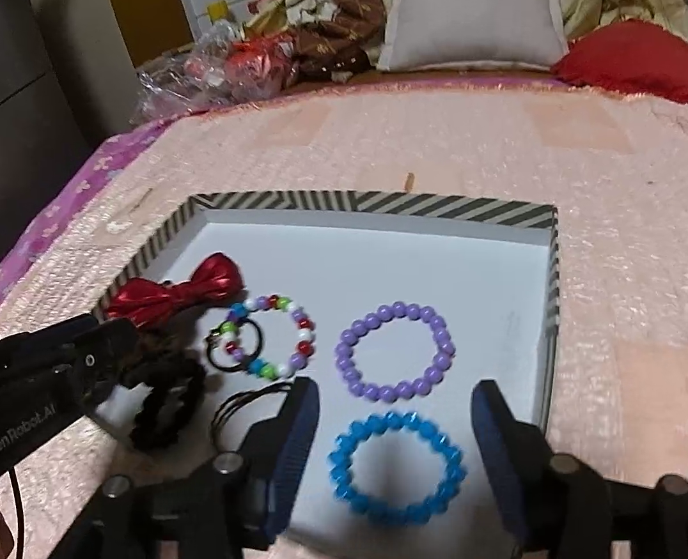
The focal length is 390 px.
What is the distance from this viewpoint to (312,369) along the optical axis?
0.229 meters

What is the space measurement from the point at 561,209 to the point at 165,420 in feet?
1.070

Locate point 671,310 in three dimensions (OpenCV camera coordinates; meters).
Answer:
(0.207, 0.019, 0.185)

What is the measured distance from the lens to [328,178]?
39.4 cm

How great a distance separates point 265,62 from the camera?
2.647ft

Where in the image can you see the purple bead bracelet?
[396, 352]

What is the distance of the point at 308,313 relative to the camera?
0.261 meters

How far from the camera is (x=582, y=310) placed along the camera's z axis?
0.207 meters

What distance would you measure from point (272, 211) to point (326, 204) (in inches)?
2.22

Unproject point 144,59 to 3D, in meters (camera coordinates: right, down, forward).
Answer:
(-0.777, -0.820, 1.171)

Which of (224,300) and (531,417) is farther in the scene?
(224,300)

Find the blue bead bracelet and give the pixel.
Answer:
(396, 470)

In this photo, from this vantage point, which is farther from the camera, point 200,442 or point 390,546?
point 200,442

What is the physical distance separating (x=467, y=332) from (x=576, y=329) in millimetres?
67

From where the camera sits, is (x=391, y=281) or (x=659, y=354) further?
(x=391, y=281)

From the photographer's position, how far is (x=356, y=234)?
0.305 m

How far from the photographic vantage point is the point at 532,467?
7.2 centimetres

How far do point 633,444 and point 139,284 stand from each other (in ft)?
1.133

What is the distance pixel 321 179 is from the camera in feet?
1.301
